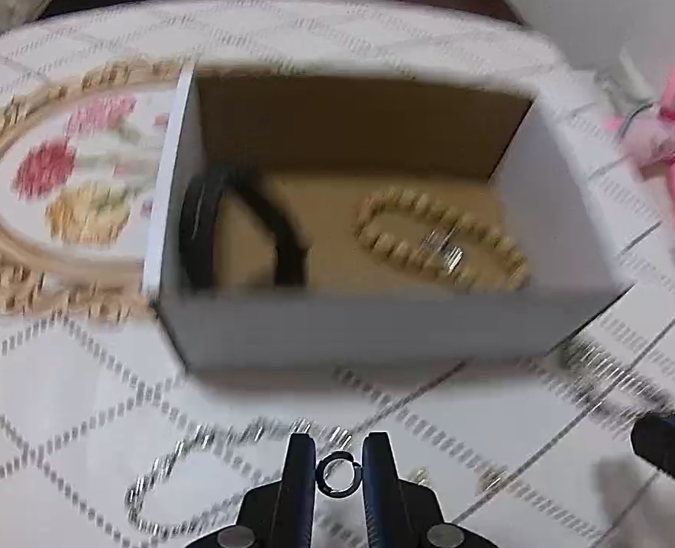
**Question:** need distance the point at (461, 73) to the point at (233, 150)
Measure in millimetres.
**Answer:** About 205 millimetres.

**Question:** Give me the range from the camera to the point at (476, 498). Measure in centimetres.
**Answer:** Somewhere near 18.1 centimetres.

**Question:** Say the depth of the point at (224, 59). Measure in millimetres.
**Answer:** Around 311 millimetres.

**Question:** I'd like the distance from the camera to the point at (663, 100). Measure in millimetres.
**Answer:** Somewhere near 648 millimetres.

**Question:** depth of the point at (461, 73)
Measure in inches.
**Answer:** About 13.4 inches.

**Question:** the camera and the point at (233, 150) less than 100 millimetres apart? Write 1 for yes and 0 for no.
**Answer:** 0

